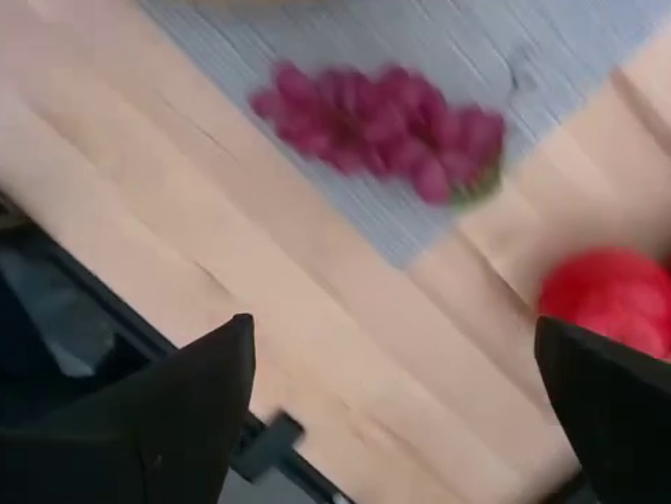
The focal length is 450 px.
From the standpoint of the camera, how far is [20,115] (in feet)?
0.981

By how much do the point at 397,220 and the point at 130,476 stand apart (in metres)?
0.254

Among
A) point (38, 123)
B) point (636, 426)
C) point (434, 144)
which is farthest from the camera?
point (38, 123)

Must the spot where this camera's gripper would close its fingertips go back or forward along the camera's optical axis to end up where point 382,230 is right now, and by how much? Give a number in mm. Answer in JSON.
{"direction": "forward", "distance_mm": 192}

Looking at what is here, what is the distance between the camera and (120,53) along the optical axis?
0.945 ft

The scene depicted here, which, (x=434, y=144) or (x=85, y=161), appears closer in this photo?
(x=434, y=144)

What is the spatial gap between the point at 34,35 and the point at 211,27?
0.110 m

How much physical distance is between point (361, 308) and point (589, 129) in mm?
189

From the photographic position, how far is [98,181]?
30.5 cm

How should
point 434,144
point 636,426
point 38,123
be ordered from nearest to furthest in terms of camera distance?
point 636,426, point 434,144, point 38,123

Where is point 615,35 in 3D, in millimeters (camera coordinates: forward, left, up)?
(267, -172, 133)

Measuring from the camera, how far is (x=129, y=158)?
0.301 meters

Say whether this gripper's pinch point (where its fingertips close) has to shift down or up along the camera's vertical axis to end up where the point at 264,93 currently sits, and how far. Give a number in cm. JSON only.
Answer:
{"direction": "up", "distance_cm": 10.8}

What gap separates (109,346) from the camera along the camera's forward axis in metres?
0.325

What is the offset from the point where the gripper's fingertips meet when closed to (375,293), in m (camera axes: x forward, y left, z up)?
(0.201, -0.011, -0.009)

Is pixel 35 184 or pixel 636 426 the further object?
pixel 35 184

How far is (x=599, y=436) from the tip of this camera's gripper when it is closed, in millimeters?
45

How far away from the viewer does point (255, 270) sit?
311 mm

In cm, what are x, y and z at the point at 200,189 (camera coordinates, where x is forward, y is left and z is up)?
(30.2, 8.8, 4.1)

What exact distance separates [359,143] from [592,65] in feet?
0.513

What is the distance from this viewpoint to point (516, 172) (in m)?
0.288

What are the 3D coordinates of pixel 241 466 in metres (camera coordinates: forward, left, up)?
(0.335, 0.069, -0.158)

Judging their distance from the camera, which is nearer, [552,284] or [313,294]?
[552,284]

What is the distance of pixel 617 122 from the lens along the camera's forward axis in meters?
0.278

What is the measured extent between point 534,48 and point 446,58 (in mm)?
55

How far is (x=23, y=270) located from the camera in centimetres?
31.5

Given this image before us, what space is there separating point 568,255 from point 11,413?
40.5 centimetres
